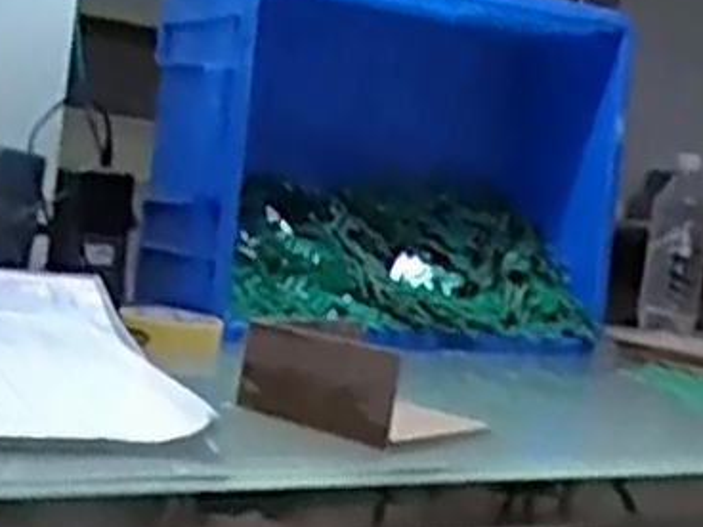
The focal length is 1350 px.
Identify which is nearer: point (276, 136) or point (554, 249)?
point (276, 136)

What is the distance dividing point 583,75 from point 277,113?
0.374 metres

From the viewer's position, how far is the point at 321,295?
123.2 cm

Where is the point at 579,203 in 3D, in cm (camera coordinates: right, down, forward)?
(23.5, -6.2, 140.8)

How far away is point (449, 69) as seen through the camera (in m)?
1.364

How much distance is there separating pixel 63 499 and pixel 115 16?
2.594 feet

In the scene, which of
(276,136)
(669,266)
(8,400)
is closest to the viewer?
(8,400)

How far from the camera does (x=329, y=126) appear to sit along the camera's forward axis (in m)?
1.294

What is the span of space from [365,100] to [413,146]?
85 mm

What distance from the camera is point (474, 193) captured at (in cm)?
143.6

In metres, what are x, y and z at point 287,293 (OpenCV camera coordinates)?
(-0.058, 0.027, 1.223)

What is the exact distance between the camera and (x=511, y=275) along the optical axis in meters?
1.385

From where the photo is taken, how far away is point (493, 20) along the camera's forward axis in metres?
1.361

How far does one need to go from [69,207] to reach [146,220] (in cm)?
10.9

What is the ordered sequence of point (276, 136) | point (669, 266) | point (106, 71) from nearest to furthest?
point (276, 136) → point (106, 71) → point (669, 266)

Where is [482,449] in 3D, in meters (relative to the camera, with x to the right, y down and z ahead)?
(0.082, 0.116, 0.853)

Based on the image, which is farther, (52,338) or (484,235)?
(484,235)

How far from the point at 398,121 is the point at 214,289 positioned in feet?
1.018

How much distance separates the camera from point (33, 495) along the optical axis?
65.4 centimetres

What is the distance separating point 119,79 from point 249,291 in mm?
333

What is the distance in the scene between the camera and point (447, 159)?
1.408 metres

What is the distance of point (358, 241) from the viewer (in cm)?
130.4

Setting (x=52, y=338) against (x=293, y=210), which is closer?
(x=52, y=338)
